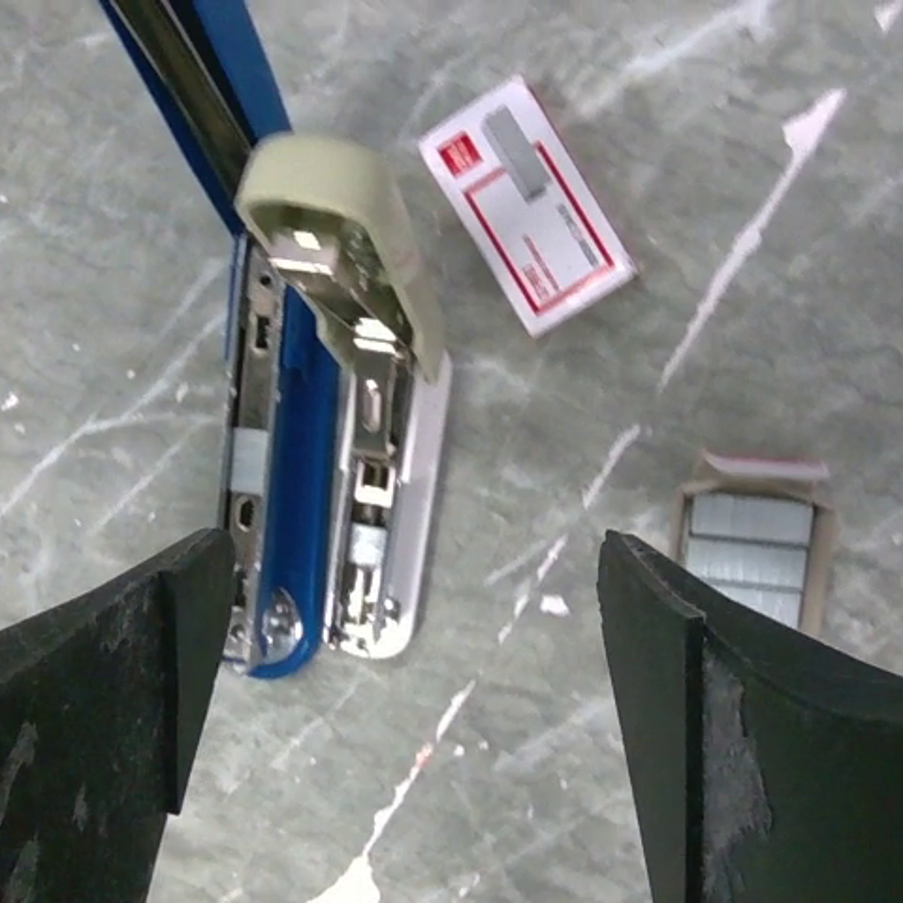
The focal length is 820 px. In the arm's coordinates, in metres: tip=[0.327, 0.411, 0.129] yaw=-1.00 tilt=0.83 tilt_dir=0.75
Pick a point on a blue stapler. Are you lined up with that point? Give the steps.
Blue stapler: pixel (305, 506)
Going straight down, the gripper lands at: (498, 486)
Offset right in the image ≈ -0.062 m
Offset up in the image ≈ -0.006 m
Image right, in the arm's axes = (cos(yaw), sin(yaw)) = (cos(-1.00), sin(-1.00)) = (0.540, -0.841)
Image up, in the arm's axes = (-sin(yaw), cos(yaw)) = (0.841, 0.540)
Move = offset right × image right + offset up × image up = -0.062 × (0.540, -0.841) + (-0.006) × (0.841, 0.540) = (-0.039, 0.049) m
Target = tip + move = (0.327, 0.411) + (-0.039, 0.049) = (0.288, 0.460) m
Length of the move = √((-0.039)² + 0.049²) = 0.063 m
Lined up (within 0.02 m)? 0.063 ≥ 0.02, so no
